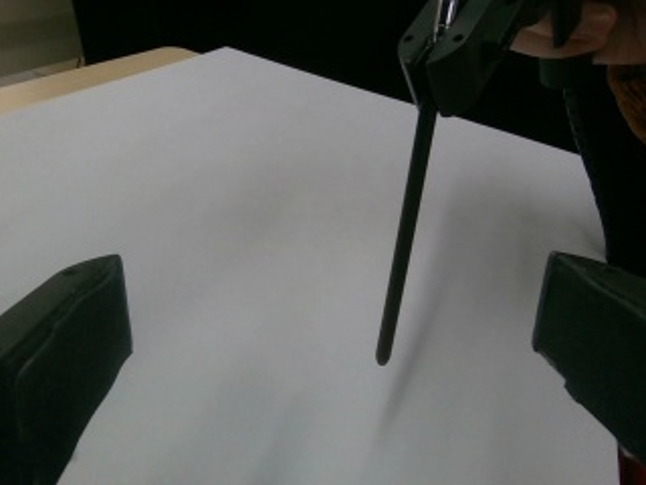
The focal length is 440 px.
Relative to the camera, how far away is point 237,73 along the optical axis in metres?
0.540

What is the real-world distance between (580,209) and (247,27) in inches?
39.63

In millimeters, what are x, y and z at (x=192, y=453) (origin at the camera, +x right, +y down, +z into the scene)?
(-54, 87, 176)

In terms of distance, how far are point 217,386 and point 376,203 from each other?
206mm

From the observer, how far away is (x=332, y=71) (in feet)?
3.490

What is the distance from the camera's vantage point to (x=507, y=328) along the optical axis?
270mm

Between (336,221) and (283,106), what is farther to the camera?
(283,106)

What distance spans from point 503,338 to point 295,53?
1001 millimetres

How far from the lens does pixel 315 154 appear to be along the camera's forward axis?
40.6 centimetres

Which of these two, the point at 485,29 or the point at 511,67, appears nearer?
the point at 485,29

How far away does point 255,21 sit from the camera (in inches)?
43.93

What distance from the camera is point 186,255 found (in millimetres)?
267

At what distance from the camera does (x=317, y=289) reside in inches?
10.49

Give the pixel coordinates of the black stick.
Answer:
[404, 231]

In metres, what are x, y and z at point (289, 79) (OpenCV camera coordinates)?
(-0.043, -0.206, 0.553)

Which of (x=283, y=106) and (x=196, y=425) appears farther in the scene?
(x=283, y=106)

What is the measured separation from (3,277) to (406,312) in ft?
0.751

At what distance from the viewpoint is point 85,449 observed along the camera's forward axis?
0.168 meters
